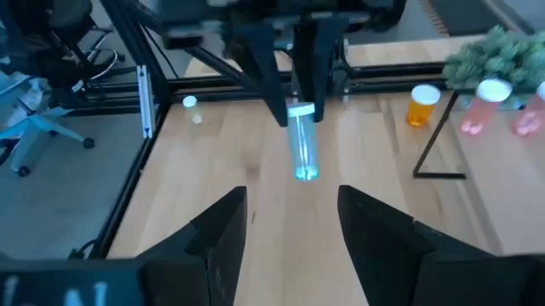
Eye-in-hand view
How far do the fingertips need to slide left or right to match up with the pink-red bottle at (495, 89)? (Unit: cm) 21.4 cm to the right
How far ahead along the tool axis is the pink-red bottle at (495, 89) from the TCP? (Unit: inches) 7.2 in
